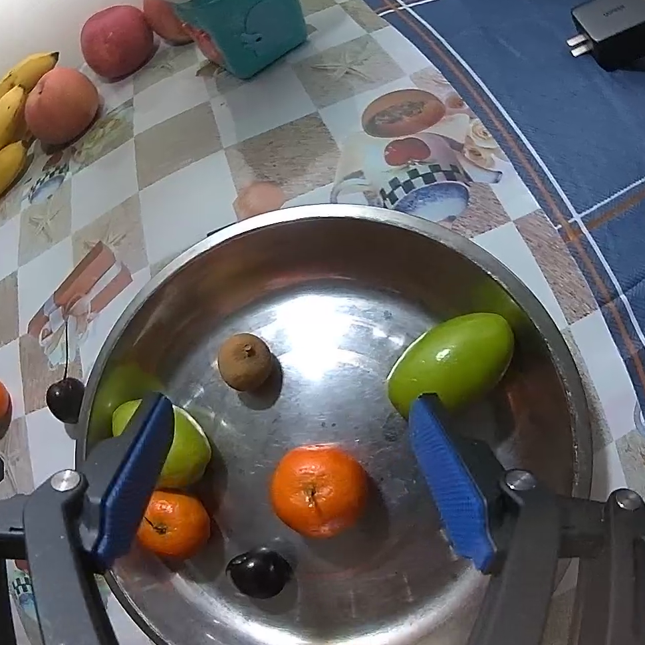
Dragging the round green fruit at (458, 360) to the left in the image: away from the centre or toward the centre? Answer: toward the centre
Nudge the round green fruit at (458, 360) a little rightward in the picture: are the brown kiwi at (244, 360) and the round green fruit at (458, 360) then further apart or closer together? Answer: further apart
